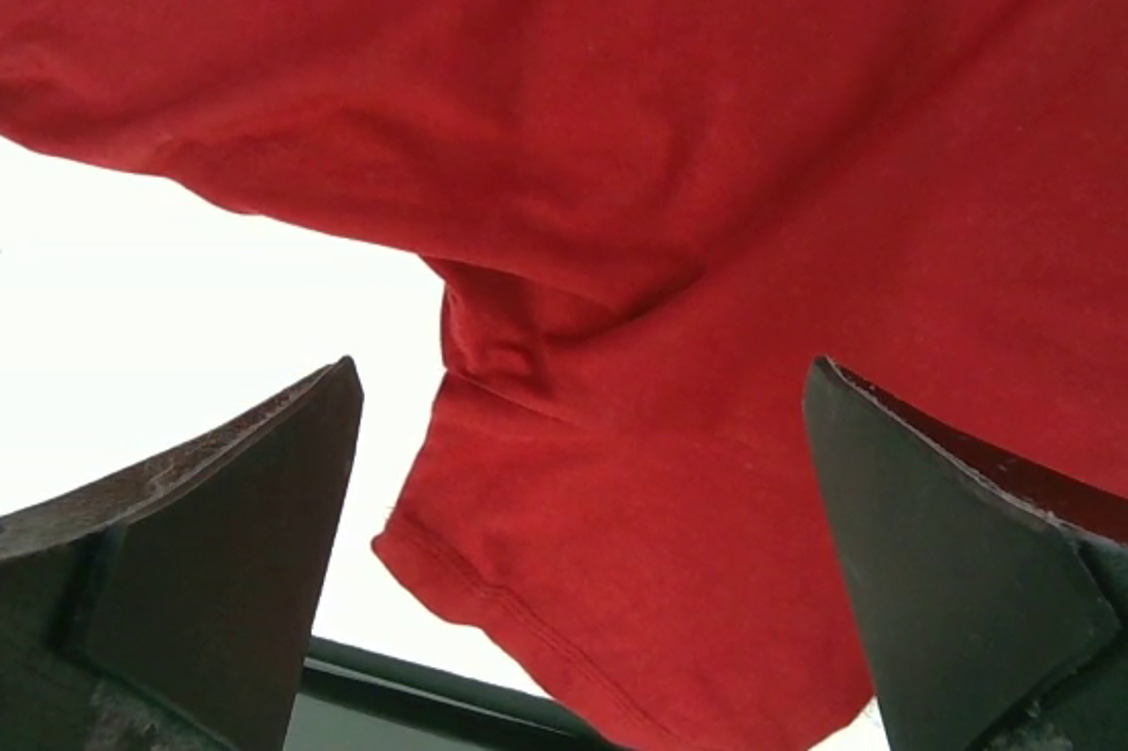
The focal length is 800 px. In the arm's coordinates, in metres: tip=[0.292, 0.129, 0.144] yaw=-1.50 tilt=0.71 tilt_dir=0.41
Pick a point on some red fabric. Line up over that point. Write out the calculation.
Red fabric: at (736, 82)
Where the gripper would land: (689, 258)
Offset right in the image ≈ 0.014 m
Offset up in the image ≈ 0.058 m
Image right, in the arm's axes = (cos(yaw), sin(yaw)) = (cos(-1.50), sin(-1.50)) = (0.071, -0.997)
Image up, in the arm's axes = (-sin(yaw), cos(yaw)) = (0.997, 0.071)
Move = offset right × image right + offset up × image up = 0.014 × (0.071, -0.997) + 0.058 × (0.997, 0.071) = (0.059, -0.010) m
New position = tip + move = (0.292, 0.129) + (0.059, -0.010) = (0.351, 0.119) m
Distance to move = √(0.059² + (-0.010)²) = 0.060 m
Lined up to begin with (within 0.02 m)? 0.060 ≥ 0.02, so no
